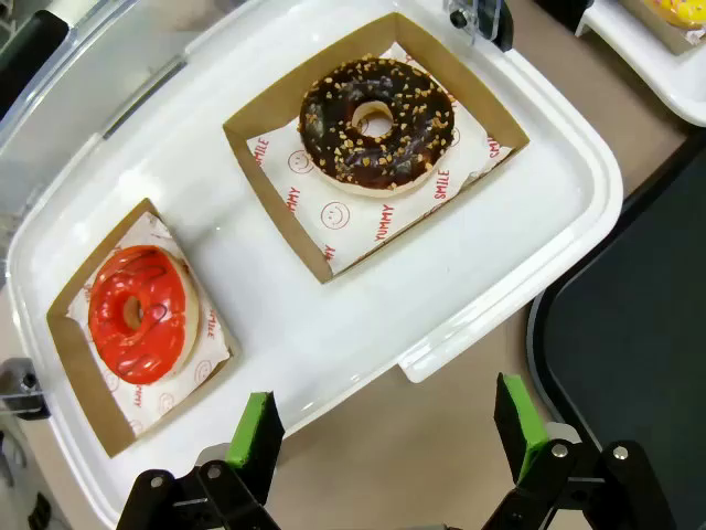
the depth at the spot at pixel x=426, y=388? [m] -> about 0.229 m
Has the spot at pixel x=312, y=320 got more than 0.1 m of space between it and the camera? (Y/N) -> Y
Is the spot at pixel x=31, y=194 more than 0.1 m from where the picture was taken? (Y/N) -> Y
How far apart are the spot at pixel x=273, y=192 and the spot at pixel x=199, y=129 in real space, point to point? [m] -> about 0.102 m
What's the spatial distance between the spot at pixel x=474, y=328 and the spot at pixel x=73, y=395? [m] -> about 0.325 m
Guess how far the spot at pixel x=199, y=129 is from the lens. [m] -> about 0.283 m
Is the spot at pixel x=273, y=192 less than 0.52 m out from the lens? (Y/N) -> Y
